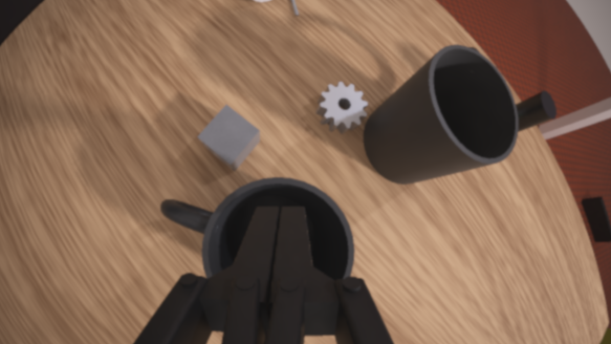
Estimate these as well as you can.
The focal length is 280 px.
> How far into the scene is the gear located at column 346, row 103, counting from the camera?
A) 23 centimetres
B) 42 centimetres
A
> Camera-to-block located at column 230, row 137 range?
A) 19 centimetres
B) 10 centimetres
A
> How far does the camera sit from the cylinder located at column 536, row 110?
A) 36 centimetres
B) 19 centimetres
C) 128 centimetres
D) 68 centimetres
B
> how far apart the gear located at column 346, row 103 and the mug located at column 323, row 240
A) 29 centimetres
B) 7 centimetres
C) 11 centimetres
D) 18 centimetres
C
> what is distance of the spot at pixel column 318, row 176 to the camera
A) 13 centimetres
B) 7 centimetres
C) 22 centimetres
C
